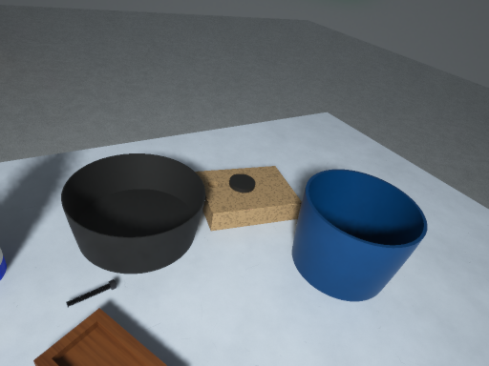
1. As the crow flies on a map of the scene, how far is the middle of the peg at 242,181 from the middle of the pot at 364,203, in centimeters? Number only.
15.2
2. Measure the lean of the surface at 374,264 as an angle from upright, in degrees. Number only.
4
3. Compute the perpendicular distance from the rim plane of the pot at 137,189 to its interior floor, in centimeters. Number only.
5.1
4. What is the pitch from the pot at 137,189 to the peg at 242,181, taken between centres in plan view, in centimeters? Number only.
14.0
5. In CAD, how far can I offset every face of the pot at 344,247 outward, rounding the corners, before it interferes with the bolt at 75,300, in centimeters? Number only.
19.1
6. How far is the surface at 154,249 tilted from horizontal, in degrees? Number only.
83
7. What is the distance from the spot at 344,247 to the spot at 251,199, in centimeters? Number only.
14.8
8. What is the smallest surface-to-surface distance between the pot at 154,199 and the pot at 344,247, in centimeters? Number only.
10.5
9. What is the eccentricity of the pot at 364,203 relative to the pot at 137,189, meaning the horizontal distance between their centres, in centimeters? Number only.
24.0
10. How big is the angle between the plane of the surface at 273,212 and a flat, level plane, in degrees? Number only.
89
